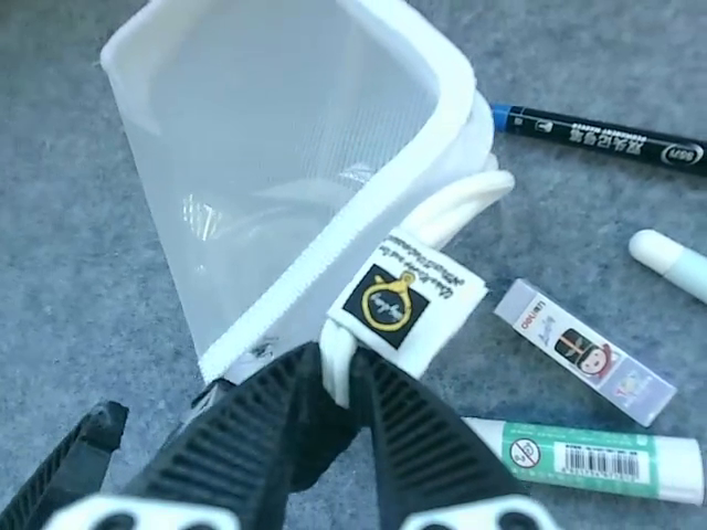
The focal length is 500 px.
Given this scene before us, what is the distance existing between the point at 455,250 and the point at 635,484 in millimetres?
101

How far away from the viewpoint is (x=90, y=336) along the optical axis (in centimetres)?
30.4

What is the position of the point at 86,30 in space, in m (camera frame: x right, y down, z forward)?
(-0.190, -0.160, 0.338)

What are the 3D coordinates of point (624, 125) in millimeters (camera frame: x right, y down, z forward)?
(92, -50, 179)

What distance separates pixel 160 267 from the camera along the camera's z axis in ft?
0.926

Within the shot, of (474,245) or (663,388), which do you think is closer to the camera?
(663,388)

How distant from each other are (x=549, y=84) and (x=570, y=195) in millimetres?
45

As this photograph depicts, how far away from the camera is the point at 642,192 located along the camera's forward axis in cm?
17.5

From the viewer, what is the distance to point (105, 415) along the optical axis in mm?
185

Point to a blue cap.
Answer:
[500,117]

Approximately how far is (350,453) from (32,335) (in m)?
0.243

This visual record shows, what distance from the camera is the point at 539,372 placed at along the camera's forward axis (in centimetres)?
18.6

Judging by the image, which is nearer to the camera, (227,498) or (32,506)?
(227,498)

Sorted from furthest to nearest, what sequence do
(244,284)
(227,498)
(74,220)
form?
(74,220), (244,284), (227,498)

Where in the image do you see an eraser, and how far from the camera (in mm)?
[583, 350], 165 mm

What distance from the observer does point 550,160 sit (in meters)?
0.190

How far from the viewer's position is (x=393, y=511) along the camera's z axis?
80 mm

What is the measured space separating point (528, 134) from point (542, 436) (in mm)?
110

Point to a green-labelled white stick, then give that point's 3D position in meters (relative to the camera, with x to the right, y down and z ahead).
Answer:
[586,459], at (0.071, 0.063, 0.163)

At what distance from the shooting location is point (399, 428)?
0.097 meters
